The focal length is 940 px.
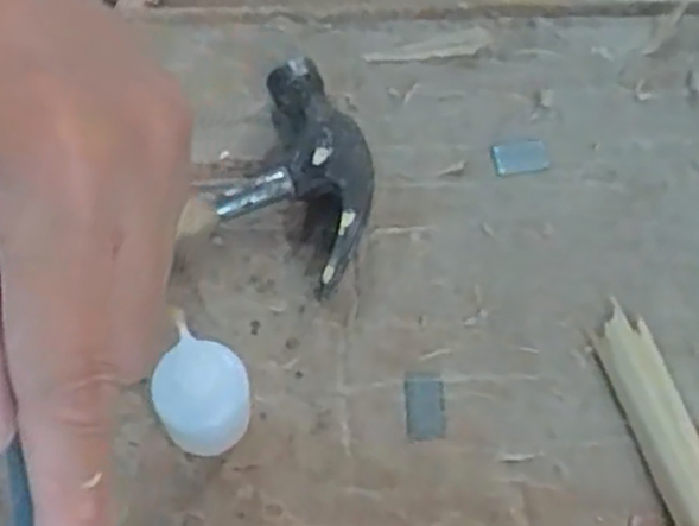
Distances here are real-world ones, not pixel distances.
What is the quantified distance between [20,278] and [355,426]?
0.22m

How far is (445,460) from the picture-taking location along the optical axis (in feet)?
1.22

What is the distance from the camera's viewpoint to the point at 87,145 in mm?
167

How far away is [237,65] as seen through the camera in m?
0.43

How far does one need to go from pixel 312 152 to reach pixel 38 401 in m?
0.24

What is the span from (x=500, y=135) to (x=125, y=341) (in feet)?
0.93

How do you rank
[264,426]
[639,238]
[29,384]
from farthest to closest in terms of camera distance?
[639,238], [264,426], [29,384]

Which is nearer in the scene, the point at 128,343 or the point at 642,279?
the point at 128,343

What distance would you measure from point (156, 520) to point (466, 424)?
4.99 inches

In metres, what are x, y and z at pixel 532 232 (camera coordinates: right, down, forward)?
(0.079, -0.013, 0.409)

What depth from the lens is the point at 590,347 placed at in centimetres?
39.1

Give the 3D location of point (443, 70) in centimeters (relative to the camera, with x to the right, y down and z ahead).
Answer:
(4.3, -8.9, 43.7)

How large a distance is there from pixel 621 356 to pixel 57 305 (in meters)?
0.28

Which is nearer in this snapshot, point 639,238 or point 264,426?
point 264,426

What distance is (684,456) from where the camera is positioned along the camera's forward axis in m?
0.37

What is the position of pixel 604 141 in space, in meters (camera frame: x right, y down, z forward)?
(0.115, -0.055, 0.428)

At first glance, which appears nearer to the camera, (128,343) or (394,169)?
(128,343)

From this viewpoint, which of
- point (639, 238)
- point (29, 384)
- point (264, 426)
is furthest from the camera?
point (639, 238)

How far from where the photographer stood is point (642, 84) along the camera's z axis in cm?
44.0

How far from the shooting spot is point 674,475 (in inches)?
14.61

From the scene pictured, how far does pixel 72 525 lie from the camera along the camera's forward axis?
0.17 metres

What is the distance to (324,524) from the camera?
0.36m

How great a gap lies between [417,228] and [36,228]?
0.26m
